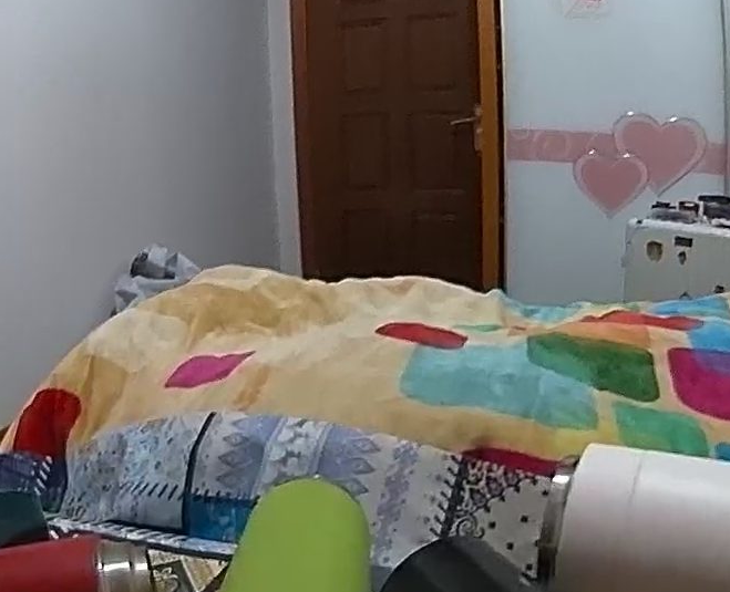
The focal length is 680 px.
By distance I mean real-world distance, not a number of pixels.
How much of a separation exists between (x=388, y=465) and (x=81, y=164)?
157.3cm

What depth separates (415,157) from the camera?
2766 millimetres

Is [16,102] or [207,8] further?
[207,8]

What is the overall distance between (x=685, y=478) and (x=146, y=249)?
201.4 cm

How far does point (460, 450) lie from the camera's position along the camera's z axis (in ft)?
1.750

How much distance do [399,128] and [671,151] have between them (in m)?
1.183

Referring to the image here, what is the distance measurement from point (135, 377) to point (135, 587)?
520mm

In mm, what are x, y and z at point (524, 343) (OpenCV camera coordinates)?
(167, 47, 707)

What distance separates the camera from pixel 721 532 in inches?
8.73

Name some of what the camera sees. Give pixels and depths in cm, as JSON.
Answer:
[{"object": "colourful quilt", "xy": [626, 387], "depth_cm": 64.9}, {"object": "white cup", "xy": [715, 554], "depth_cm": 21.9}]

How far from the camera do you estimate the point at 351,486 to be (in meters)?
0.523

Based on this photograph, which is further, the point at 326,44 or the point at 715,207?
the point at 326,44

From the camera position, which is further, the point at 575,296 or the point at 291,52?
the point at 291,52

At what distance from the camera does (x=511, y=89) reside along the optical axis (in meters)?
2.044

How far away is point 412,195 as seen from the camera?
2798 millimetres

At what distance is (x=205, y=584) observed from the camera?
0.328m

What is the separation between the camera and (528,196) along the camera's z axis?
208.1 centimetres

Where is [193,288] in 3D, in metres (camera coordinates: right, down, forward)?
(-0.236, -0.016, 0.931)
